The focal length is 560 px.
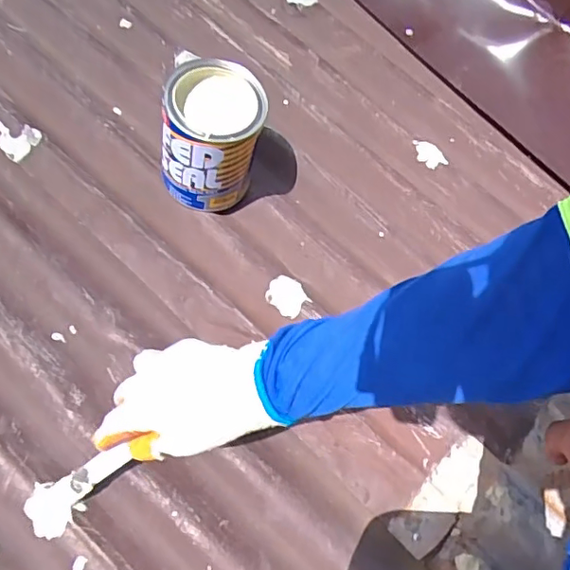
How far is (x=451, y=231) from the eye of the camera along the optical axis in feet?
2.35

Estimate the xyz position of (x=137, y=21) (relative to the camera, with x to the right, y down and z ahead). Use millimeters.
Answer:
(-196, -352, 748)

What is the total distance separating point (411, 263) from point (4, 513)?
0.51m

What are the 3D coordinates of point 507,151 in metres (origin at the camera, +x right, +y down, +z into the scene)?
(0.315, -0.190, 0.793)

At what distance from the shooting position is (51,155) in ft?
2.11

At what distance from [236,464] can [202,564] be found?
0.10 m

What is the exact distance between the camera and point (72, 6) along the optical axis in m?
0.73

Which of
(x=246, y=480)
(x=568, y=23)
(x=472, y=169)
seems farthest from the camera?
(x=568, y=23)

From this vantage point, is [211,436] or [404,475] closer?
[211,436]

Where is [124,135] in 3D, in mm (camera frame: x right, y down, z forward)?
(-192, -179, 672)

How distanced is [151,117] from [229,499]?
460 mm

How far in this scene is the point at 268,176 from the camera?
2.275 feet

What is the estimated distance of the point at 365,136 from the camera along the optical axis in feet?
2.50

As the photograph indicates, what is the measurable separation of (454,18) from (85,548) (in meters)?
0.92

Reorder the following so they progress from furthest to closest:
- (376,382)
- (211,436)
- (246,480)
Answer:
(246,480) → (211,436) → (376,382)

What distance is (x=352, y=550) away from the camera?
0.56 metres

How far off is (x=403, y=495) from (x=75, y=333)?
385mm

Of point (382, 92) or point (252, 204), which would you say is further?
point (382, 92)

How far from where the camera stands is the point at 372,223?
0.69 meters

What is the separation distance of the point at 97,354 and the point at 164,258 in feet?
0.41

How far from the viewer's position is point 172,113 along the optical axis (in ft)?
1.77

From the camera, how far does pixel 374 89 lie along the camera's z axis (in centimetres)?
79.9

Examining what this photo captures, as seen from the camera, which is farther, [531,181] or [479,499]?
[531,181]
